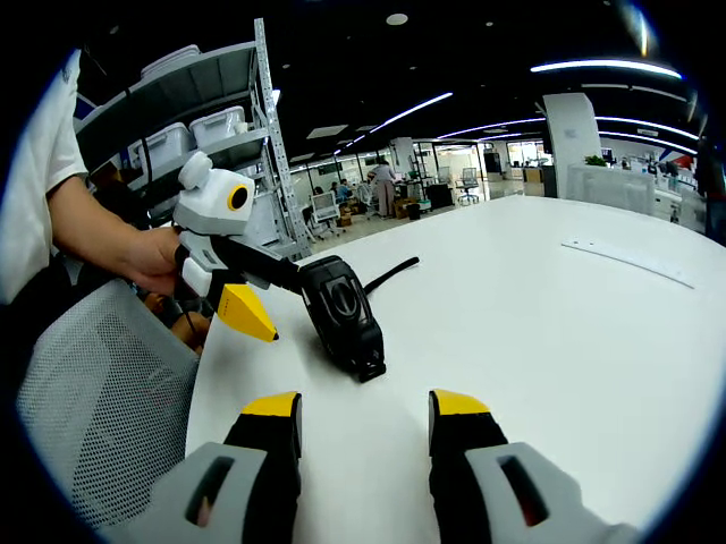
Say which is more distant from the camera: pixel (366, 472) or pixel (314, 188). Answer in a sentence. Comparing pixel (314, 188) and pixel (366, 472), the more distant object is pixel (314, 188).
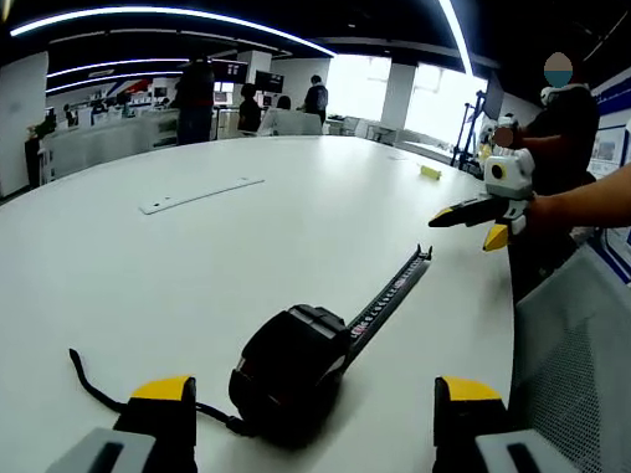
Say which is more distant from the camera: pixel (287, 307) or pixel (262, 232). Answer in a sentence. Comparing pixel (262, 232) and pixel (287, 307), the more distant object is pixel (262, 232).
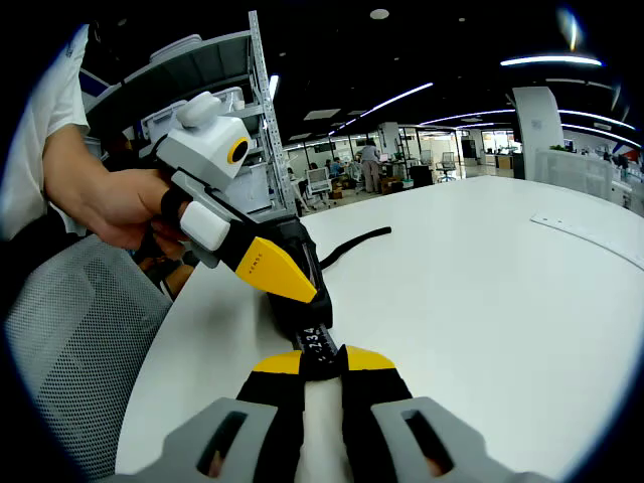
Say which is more distant from the camera: pixel (186, 202) or pixel (383, 274). Answer in a sentence. Comparing pixel (383, 274) and pixel (186, 202), the more distant object is pixel (383, 274).
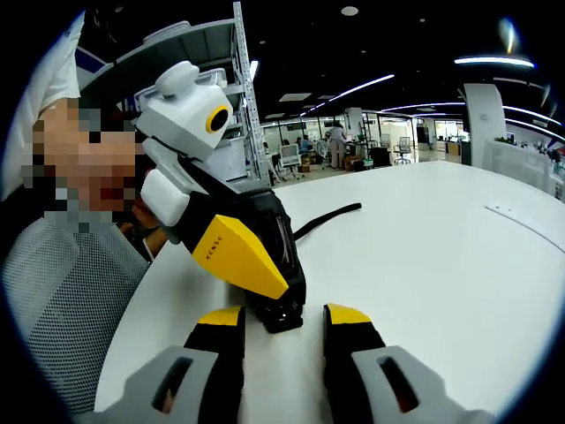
Say which is more distant from the camera: pixel (217, 257) or pixel (332, 151). Answer in a sentence. Comparing pixel (332, 151) and pixel (217, 257), the more distant object is pixel (332, 151).
